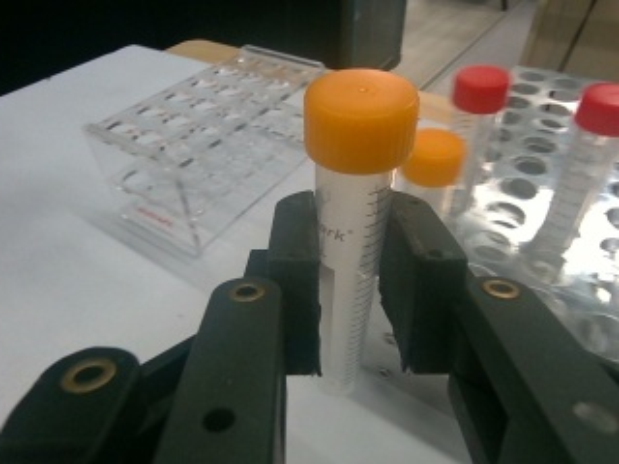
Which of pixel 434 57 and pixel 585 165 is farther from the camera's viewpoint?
pixel 434 57

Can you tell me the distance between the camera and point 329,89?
6.7 cm

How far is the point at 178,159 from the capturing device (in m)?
0.236

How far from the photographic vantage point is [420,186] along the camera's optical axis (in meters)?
0.137

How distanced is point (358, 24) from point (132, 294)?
1573mm

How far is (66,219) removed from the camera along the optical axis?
0.308m

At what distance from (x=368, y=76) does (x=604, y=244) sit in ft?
0.518

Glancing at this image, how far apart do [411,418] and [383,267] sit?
0.438ft

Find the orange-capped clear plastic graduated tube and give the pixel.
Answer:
(353,227)

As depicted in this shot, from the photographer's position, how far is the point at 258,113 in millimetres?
274

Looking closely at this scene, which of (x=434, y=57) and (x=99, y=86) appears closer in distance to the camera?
(x=99, y=86)

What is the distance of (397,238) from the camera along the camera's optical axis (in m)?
0.086

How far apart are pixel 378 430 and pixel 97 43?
118.1 cm

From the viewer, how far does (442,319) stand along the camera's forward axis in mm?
78

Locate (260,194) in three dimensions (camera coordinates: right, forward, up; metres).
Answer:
(-0.037, 0.317, 0.028)

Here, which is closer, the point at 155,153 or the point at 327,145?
the point at 327,145

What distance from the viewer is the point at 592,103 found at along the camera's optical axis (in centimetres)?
14.0

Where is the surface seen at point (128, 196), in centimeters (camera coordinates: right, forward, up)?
(-12.0, 28.2, 2.4)
